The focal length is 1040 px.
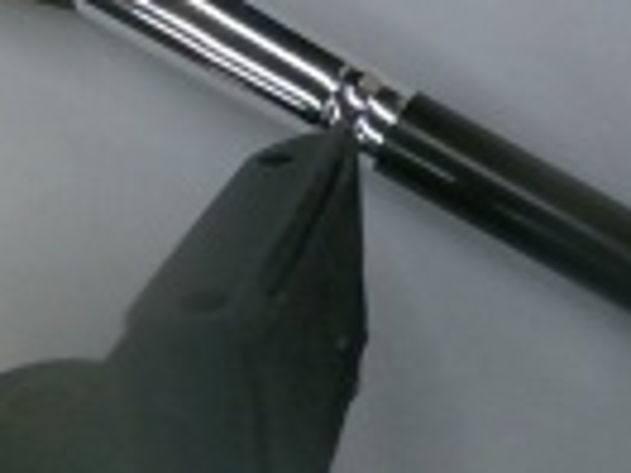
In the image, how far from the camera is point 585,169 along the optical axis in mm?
136

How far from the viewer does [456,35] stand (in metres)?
0.14

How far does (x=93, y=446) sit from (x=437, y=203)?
76 mm

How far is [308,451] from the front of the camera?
0.267ft

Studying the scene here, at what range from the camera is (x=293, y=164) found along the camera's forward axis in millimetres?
93

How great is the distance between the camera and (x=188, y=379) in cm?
7.1

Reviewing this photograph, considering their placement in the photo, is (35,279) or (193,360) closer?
(193,360)

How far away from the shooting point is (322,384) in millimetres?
85

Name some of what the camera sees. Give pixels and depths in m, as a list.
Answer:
- black-handled makeup brush (489, 179): 0.130 m

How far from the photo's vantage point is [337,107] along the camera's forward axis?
0.14 meters

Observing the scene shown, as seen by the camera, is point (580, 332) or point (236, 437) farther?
point (580, 332)

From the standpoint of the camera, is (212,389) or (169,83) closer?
(212,389)

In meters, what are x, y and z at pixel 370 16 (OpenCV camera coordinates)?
(0.008, -0.030, 0.143)

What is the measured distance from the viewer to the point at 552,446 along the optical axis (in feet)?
0.45

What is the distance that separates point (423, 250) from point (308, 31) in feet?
0.11

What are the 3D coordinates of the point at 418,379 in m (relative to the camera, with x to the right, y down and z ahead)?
(0.014, 0.019, 0.143)

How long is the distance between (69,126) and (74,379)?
89 millimetres

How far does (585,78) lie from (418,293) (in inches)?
1.45
